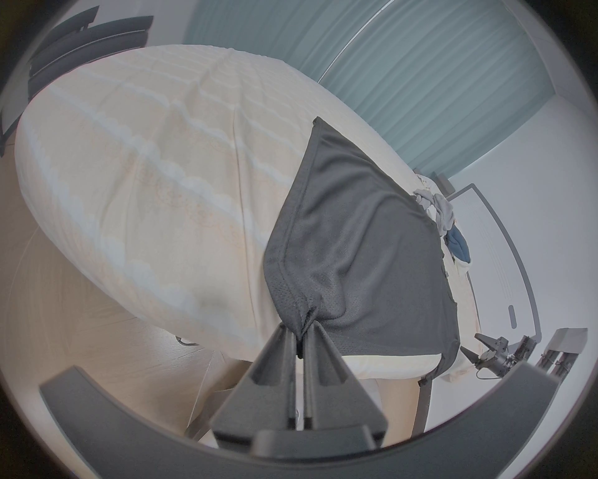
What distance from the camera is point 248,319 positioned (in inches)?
3.88

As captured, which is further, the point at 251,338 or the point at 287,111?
the point at 287,111

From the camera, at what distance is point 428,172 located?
1.476 metres

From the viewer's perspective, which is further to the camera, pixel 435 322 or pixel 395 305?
pixel 435 322

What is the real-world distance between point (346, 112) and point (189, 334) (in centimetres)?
97.8

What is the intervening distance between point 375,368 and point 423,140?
6.370 feet

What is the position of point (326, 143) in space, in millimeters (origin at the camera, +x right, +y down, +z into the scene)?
(54, -177, 272)

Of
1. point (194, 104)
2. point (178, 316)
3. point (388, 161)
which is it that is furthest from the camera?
point (388, 161)

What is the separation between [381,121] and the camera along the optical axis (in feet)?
3.930

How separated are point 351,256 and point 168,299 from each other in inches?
6.30

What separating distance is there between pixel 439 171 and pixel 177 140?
230.2 cm

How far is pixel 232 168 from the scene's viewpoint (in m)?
0.138

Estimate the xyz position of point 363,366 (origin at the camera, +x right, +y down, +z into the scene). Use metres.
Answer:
(0.069, 0.132, 0.136)

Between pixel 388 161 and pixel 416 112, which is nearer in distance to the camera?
pixel 388 161

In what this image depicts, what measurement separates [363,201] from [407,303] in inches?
6.60

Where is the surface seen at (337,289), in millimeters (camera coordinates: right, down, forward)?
(34, 43, 133)

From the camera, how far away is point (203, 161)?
0.124 m

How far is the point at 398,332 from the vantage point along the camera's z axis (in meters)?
0.164

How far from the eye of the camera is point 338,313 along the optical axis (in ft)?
0.404

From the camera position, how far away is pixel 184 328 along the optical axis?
86mm

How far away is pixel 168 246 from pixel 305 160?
7.44 inches

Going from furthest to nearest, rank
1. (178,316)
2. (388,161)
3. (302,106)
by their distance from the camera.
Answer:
(388,161), (302,106), (178,316)

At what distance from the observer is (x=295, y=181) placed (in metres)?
0.175
